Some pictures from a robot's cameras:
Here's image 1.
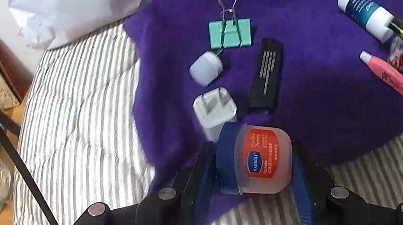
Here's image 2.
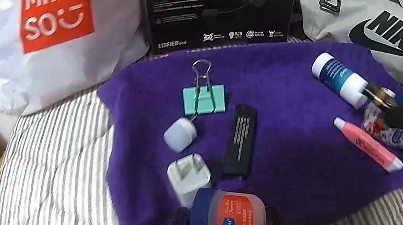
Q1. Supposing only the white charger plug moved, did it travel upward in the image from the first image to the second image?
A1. no

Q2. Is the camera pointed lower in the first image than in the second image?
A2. yes

